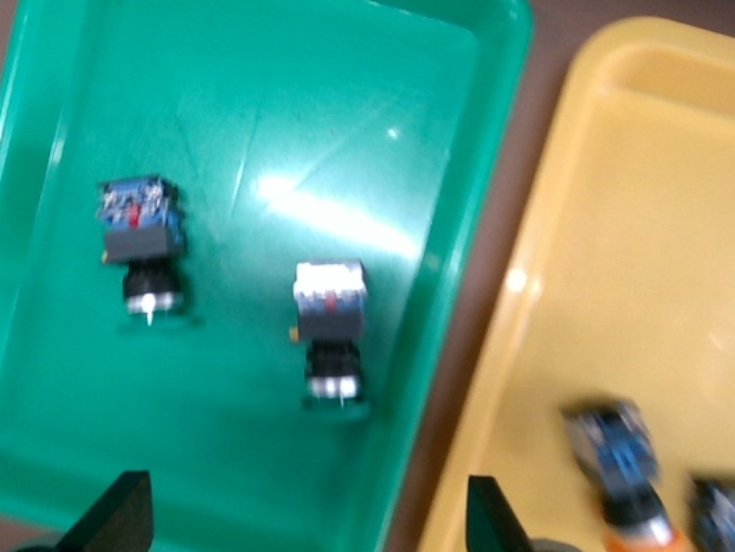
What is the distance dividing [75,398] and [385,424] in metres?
0.176

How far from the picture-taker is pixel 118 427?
29.7 centimetres

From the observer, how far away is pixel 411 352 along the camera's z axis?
283 millimetres

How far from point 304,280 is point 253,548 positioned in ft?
0.497

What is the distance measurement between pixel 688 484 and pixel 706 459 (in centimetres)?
1.7

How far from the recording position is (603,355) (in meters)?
0.297

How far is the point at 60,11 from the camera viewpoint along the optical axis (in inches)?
10.90

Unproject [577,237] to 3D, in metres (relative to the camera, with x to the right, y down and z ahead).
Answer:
(0.113, -0.021, 0.294)

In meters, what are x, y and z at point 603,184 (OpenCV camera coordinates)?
(0.127, -0.049, 0.294)

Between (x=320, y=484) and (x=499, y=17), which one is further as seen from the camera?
(x=320, y=484)

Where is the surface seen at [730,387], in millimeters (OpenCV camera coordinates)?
(199, 61, 298)

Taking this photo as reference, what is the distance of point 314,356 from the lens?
270 millimetres

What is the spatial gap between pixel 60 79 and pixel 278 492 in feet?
0.841

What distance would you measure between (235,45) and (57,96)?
0.100 m

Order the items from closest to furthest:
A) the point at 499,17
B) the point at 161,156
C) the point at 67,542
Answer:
the point at 67,542 < the point at 499,17 < the point at 161,156

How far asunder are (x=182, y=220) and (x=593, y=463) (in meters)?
0.249

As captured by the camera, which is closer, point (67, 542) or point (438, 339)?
point (67, 542)

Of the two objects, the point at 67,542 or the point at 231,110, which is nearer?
the point at 67,542

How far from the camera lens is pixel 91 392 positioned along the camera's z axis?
11.67 inches

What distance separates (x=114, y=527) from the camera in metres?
0.123

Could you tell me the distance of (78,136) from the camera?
0.292 metres

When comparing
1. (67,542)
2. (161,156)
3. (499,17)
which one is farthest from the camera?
(161,156)

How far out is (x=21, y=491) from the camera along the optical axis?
0.280m
